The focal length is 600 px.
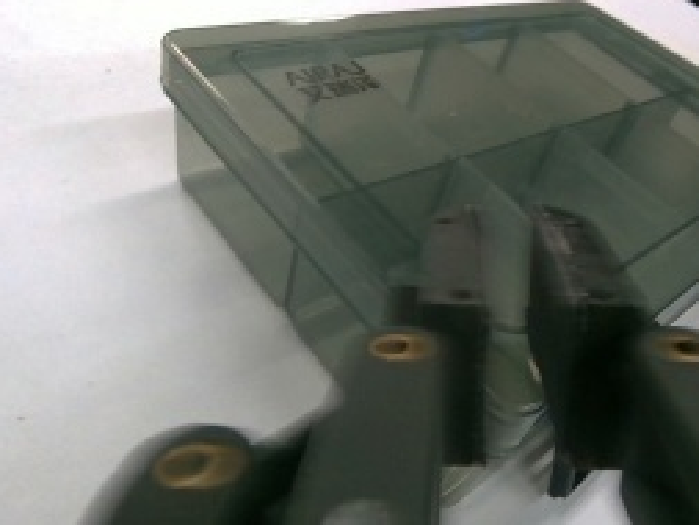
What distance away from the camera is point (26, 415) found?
135 mm

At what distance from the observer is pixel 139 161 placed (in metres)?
0.195

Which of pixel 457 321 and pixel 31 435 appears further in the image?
pixel 31 435

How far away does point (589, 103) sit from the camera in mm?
218

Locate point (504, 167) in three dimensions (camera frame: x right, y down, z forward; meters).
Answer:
(0.048, -0.029, 0.179)

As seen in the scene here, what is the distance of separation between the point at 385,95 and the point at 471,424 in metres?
0.123

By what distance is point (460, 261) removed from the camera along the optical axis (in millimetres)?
91

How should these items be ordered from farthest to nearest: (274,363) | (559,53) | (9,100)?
(559,53) → (9,100) → (274,363)

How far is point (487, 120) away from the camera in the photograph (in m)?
0.199

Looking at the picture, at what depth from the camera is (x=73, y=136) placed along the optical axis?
198 millimetres

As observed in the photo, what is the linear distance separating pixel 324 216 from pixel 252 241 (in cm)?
3.9

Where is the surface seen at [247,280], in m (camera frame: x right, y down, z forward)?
(-0.027, 0.005, 0.171)

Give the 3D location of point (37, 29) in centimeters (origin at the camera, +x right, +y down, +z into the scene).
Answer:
(-11.3, -8.6, 23.6)

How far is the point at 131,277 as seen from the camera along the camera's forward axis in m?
0.164

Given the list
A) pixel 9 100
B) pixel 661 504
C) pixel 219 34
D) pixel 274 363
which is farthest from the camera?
pixel 9 100

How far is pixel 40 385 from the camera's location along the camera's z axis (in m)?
0.140

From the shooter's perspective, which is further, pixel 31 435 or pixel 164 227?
pixel 164 227

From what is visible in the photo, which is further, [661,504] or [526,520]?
[526,520]

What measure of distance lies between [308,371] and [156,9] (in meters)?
0.189

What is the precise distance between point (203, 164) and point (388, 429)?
129 mm

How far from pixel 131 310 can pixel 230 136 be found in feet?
0.163

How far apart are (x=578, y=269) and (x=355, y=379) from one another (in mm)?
40

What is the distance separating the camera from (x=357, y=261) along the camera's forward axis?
10.7cm
